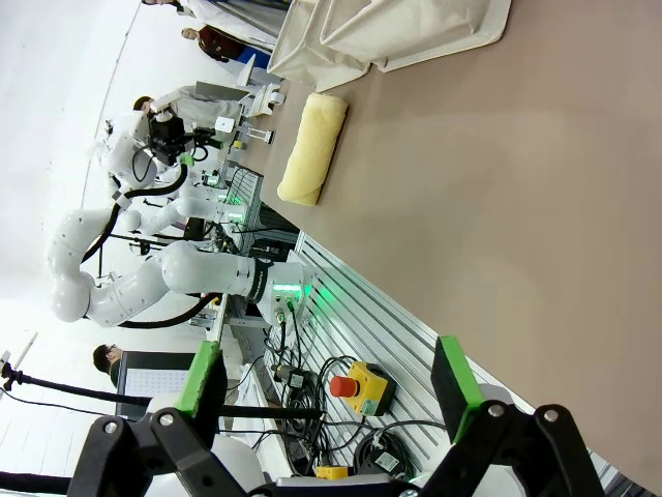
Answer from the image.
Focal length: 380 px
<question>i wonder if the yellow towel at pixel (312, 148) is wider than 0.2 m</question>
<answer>No.</answer>
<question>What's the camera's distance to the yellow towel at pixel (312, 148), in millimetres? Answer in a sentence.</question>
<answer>From where the picture was taken, the yellow towel at pixel (312, 148) is about 663 mm away.</answer>
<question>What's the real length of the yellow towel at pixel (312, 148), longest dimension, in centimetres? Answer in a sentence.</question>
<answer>The estimated length of the yellow towel at pixel (312, 148) is 20.8 cm.</answer>
